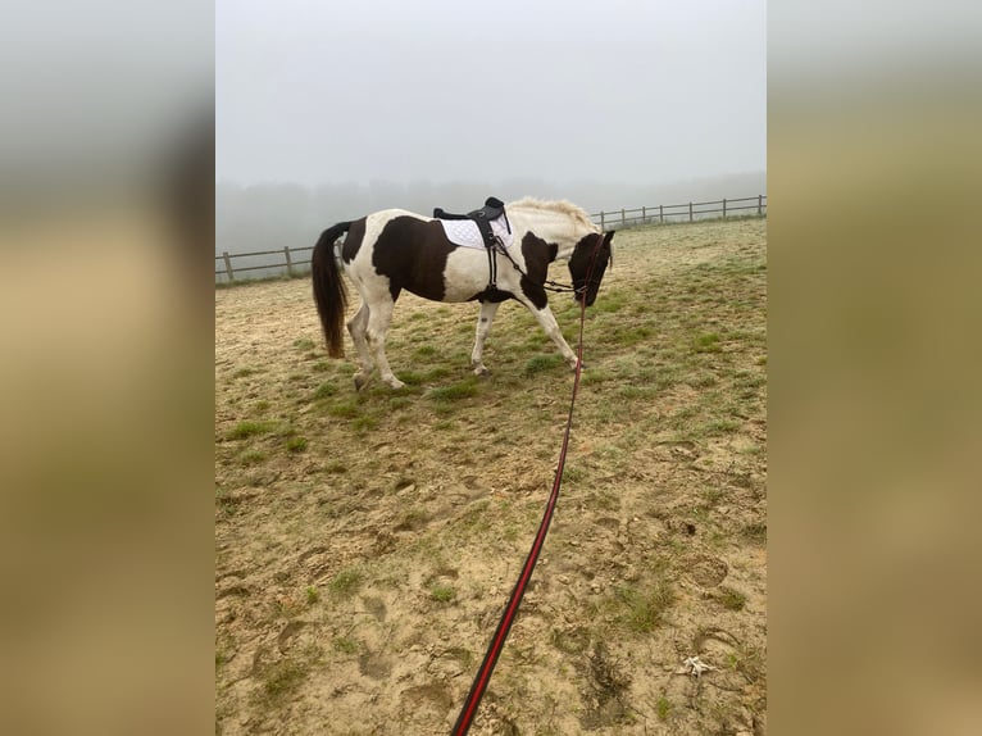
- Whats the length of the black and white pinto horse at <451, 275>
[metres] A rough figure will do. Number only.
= 2.6
